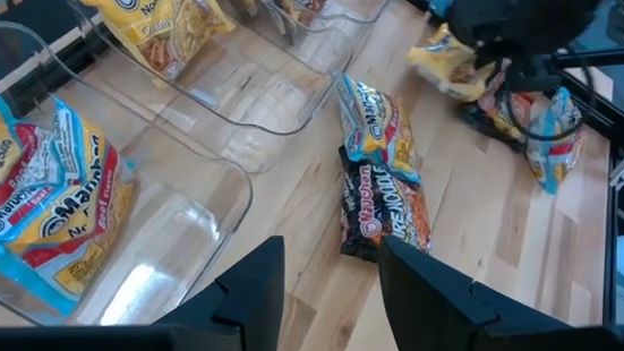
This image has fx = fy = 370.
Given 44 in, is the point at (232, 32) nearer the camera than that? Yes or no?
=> yes
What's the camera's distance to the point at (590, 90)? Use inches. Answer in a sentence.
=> I'd say 28 in.
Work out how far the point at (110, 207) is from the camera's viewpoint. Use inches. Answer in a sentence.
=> The camera is 12 in from the point at (110, 207).
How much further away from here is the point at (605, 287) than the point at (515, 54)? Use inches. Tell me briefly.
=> 4 in more distance.
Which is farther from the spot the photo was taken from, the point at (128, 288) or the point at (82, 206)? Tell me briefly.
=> The point at (128, 288), I'd say.
